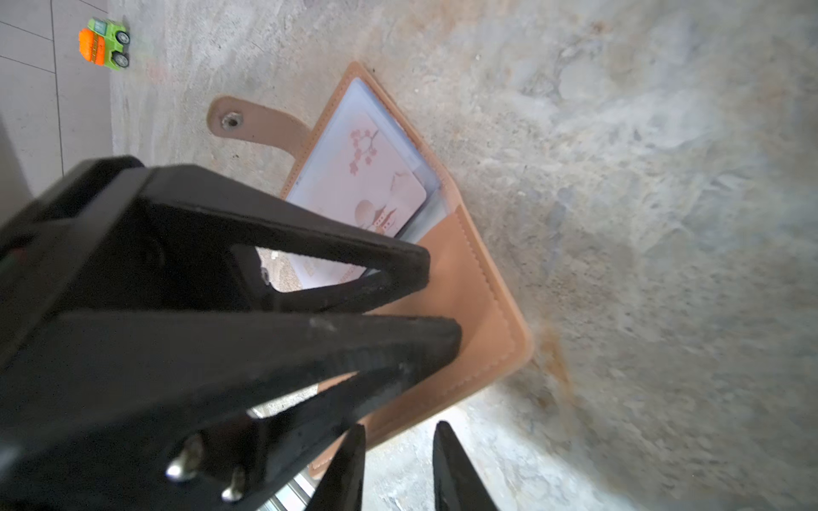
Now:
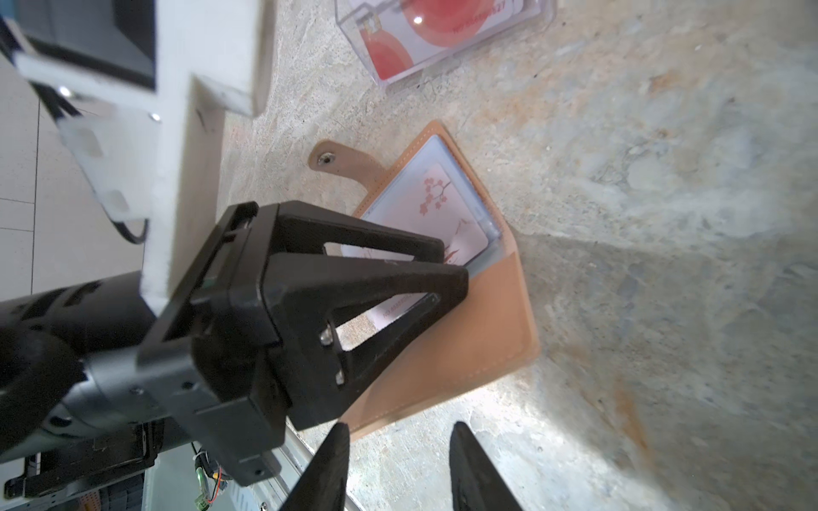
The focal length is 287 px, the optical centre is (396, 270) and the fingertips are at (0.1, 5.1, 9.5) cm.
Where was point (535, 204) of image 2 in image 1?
[464, 127]
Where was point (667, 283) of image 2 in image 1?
[595, 207]
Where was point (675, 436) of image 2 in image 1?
[595, 369]
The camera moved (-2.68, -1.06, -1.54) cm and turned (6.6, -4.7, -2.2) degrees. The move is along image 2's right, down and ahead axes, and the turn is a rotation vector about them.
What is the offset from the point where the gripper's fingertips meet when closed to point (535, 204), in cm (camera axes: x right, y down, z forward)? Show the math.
Same point in image 1: (464, 127)
Lens distortion: small
Corrected for the turn = (464, 127) rotated by (-6.6, 4.7, 2.2) degrees = (490, 166)
Shift in x = 490 - 535 = -45 px
Pixels from centre = 490 - 396 = 94 px
Depth = (focal length × move right - pixels from centre × move ahead) / shift = (287 × (-2.68) - 94 × (-1.54)) / (-45) = (-769.16 - (-144.76)) / (-45) = -624.4 / (-45) = 13.9 cm
Right of the camera ≈ 6.8 cm
Down from the camera ≈ -3.0 cm
From the fingertips = (right, down, depth) - fingertips = (6.8, -3.0, 13.9) - (0.1, 5.1, 9.5) = (6.7, -8.1, 4.4) cm
Between the fingers? no
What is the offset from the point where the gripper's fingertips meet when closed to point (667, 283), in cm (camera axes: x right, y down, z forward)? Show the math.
Same point in image 1: (595, 207)
Lens distortion: small
Corrected for the turn = (595, 207) rotated by (-6.6, 4.7, 2.2) degrees = (630, 247)
Shift in x = 630 - 667 = -37 px
Pixels from centre = 630 - 396 = 234 px
Depth = (focal length × move right - pixels from centre × move ahead) / shift = (287 × (-2.68) - 234 × (-1.54)) / (-37) = (-769.16 - (-360.36)) / (-37) = -408.8 / (-37) = 11.0 cm
Right of the camera = (x - centre x) × depth / focal length = (667 - 396) × 11.0 / 287 = 10.4 cm
Down from the camera = (y - centre y) × depth / focal length = (283 - 270) × 11.0 / 287 = 0.5 cm
From the fingertips = (right, down, depth) - fingertips = (10.4, 0.5, 11.0) - (0.1, 5.1, 9.5) = (10.3, -4.6, 1.5) cm
Between the fingers? no
